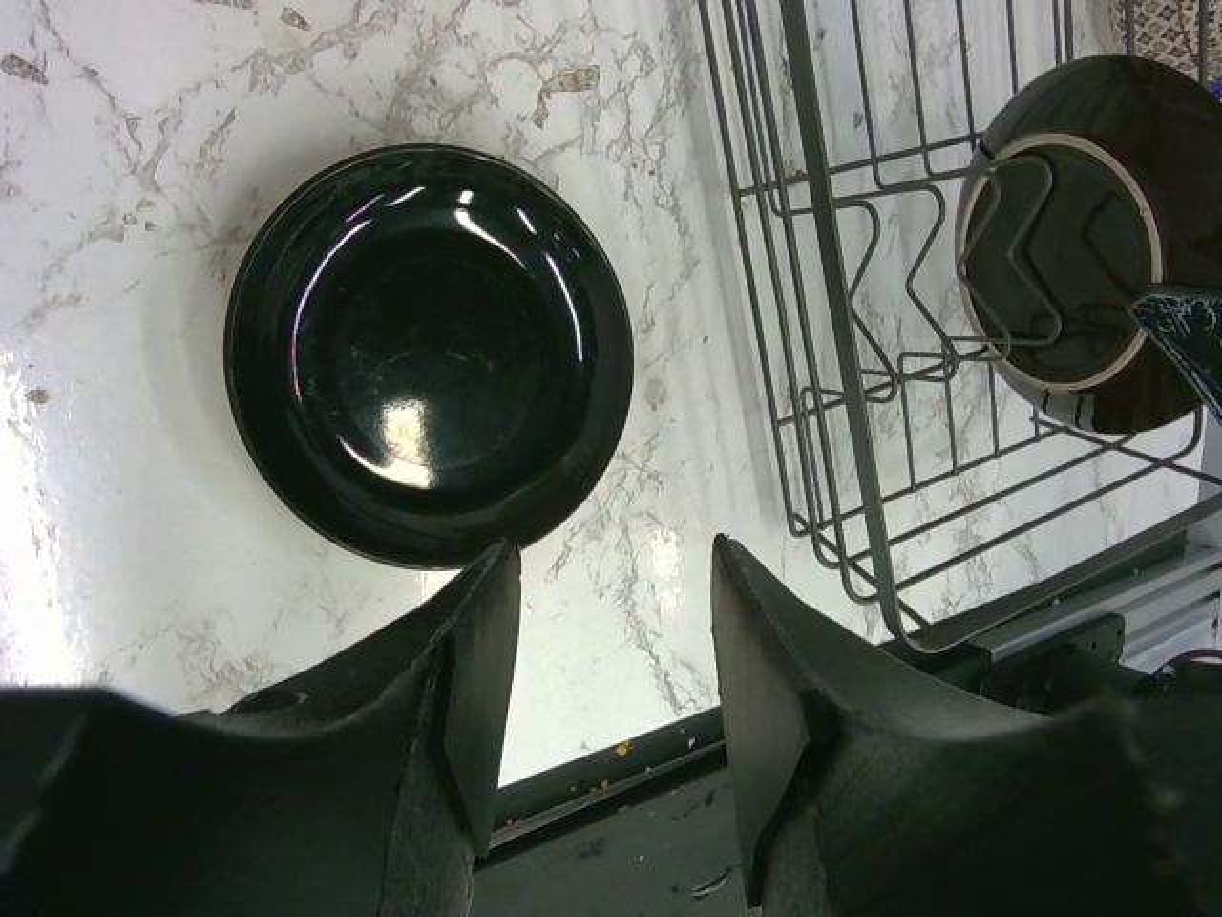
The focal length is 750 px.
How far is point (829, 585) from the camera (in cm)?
42.6
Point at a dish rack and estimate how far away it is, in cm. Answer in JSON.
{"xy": [854, 106], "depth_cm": 38.5}
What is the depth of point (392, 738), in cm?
6.6
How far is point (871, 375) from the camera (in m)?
0.420
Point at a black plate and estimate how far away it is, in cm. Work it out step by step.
Location: (430, 335)
Opposite edges: (428, 146), (428, 566)
Span in pixels = 566 - 146 = 420 px
True span ~ 14.7 cm
Distance = focal length * true span / span in pixels = 750 * 14.7 / 420 = 26.2 cm
